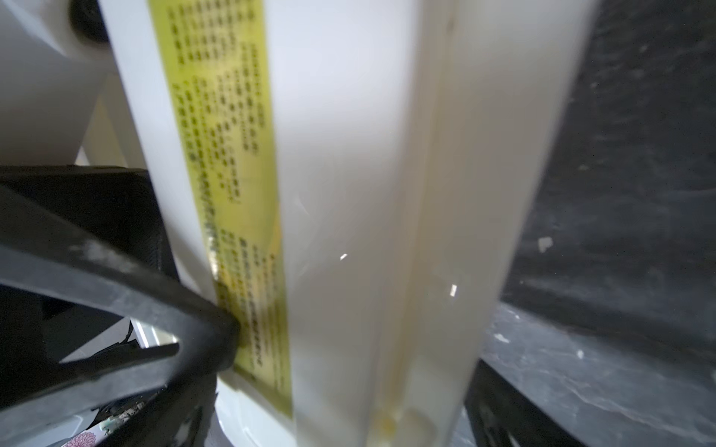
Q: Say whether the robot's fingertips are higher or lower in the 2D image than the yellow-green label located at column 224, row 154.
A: The robot's fingertips are lower in the 2D image.
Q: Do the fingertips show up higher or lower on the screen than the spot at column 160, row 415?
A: The fingertips are higher in the photo.
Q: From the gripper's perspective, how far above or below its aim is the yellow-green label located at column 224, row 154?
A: Jog 7.5 cm up.
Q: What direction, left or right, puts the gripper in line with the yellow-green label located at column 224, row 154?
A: Left, no doubt.
